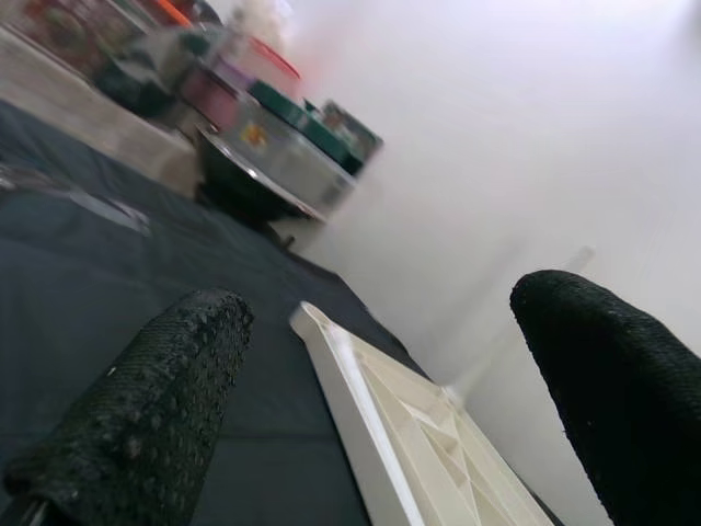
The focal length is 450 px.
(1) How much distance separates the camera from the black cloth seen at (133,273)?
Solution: 46.7 centimeters
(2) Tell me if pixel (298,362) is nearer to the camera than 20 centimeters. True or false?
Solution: false
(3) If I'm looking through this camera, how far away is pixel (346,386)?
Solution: 54.0 centimeters
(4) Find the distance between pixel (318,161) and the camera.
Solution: 116.0 centimeters
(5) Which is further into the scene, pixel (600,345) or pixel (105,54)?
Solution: pixel (105,54)
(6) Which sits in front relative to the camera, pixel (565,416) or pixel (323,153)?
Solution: pixel (565,416)
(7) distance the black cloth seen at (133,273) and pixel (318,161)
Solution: 76.1 centimeters
